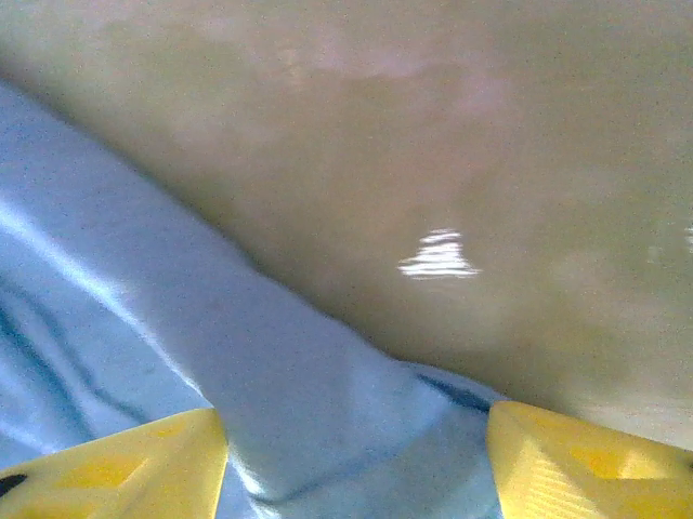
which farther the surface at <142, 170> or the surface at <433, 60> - the surface at <142, 170>
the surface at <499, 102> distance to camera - 76 mm
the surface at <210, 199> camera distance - 109 mm
